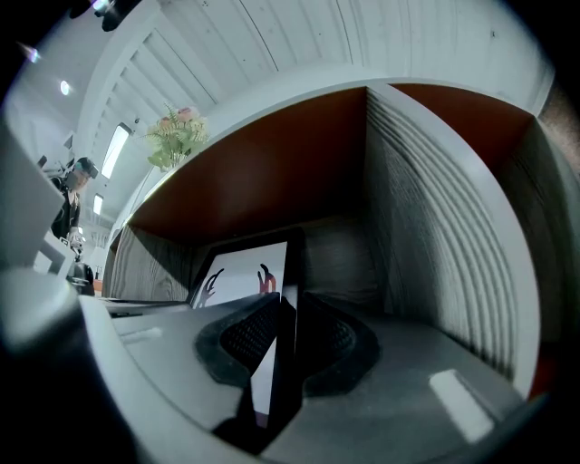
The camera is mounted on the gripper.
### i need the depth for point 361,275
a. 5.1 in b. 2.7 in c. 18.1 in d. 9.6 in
a. 5.1 in

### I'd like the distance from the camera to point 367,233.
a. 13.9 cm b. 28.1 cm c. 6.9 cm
a. 13.9 cm

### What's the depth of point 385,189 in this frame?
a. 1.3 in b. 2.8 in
b. 2.8 in

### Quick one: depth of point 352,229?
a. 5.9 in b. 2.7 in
a. 5.9 in

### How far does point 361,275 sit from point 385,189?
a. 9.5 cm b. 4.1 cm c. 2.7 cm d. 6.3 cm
a. 9.5 cm

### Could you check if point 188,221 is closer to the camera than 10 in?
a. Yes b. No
a. Yes

